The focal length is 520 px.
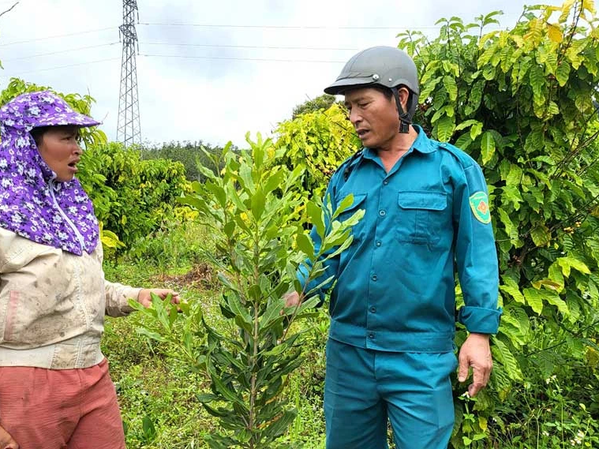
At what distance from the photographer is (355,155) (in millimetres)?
2148

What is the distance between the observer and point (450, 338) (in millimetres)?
1937

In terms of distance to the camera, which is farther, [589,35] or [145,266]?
[145,266]

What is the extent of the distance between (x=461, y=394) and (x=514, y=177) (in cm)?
113

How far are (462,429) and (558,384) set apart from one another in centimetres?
84

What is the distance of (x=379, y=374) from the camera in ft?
6.13

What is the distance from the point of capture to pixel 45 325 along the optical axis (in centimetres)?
162

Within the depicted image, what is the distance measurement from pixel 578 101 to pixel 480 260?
50.5 inches

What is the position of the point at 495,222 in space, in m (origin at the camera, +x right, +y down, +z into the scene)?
(1.01, -0.01, 2.76)

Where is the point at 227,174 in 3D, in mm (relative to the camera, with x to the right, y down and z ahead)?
(-189, -130, 1353)

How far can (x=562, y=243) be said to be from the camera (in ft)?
9.35

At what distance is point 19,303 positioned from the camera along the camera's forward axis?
1.56 metres

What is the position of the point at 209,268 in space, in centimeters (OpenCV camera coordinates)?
(-122, 60, 698)

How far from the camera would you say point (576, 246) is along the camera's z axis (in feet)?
9.41

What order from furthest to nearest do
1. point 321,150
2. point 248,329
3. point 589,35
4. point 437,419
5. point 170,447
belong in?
point 321,150 > point 170,447 > point 589,35 > point 437,419 > point 248,329

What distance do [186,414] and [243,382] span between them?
2.20 m

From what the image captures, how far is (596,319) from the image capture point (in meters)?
3.02

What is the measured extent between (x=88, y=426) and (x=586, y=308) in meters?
2.56

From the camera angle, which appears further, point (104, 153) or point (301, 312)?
point (104, 153)

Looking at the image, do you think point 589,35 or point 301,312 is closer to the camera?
point 301,312

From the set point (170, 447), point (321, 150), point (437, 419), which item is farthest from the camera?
point (321, 150)

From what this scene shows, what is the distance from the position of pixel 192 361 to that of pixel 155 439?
1948mm

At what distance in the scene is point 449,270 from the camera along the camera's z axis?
1924 mm
